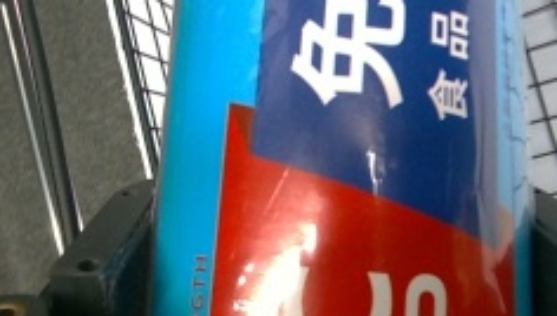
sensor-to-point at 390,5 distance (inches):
2.4
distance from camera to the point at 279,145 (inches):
2.4
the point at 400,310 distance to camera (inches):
2.2
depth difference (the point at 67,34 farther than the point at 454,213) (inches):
39.1
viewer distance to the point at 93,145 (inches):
40.2
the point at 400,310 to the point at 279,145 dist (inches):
0.9
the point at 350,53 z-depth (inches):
2.4
